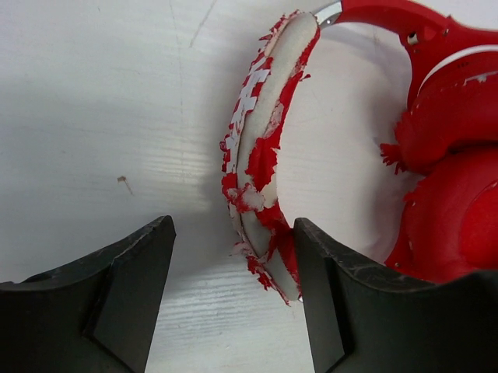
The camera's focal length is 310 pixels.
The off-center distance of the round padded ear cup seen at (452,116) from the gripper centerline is 4.3 in right.
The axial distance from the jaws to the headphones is 1.6 in.
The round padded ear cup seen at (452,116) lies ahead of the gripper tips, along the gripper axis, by 1.7 in.
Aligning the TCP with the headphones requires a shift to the right.
